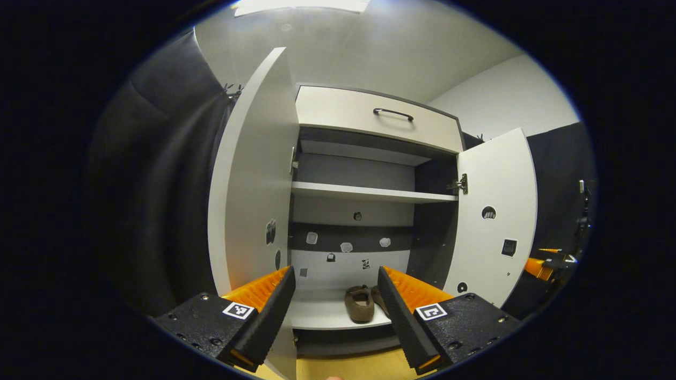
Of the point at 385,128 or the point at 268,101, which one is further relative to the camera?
the point at 385,128

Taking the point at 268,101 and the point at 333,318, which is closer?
the point at 268,101

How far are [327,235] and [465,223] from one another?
1.508 feet

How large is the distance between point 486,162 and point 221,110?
1.042 meters

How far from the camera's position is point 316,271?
0.575m

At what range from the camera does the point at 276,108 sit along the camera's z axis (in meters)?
0.172

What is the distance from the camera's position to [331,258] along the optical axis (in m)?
0.590

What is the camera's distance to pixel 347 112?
0.393m

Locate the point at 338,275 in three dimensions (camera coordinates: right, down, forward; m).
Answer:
(0.001, 0.372, 0.584)

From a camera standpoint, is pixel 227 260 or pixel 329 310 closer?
pixel 227 260

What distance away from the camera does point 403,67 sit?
1.314m

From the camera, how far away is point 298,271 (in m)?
0.565

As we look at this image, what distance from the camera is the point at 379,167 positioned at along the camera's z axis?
0.634 meters

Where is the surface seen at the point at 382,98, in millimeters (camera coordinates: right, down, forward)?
(127, -300, 418)

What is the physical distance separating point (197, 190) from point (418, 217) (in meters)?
0.866

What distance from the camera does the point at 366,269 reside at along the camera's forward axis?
0.602 metres

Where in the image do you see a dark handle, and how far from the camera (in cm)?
(392, 114), 40.9 cm

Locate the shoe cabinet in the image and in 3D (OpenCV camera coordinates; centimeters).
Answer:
(371, 193), at (7.6, 0.9, 38.9)

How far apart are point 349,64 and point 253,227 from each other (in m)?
1.951
